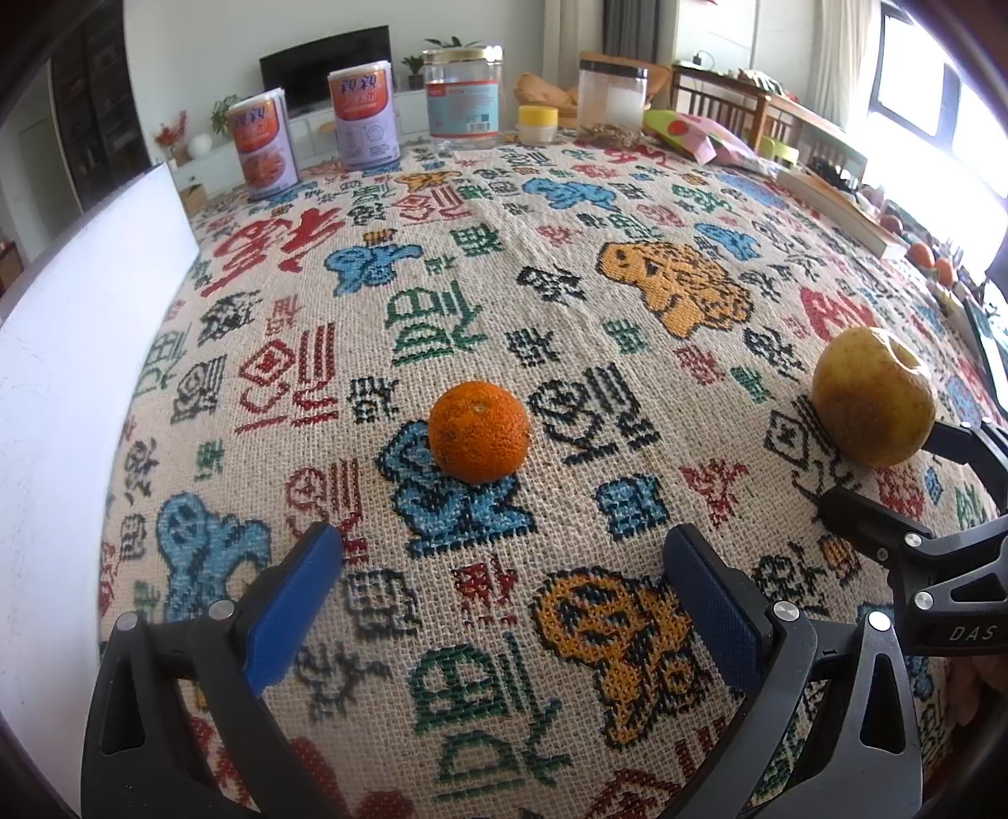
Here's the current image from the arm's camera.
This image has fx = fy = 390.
The small orange located at (477, 424) has a depth from the camera of 4 inches.
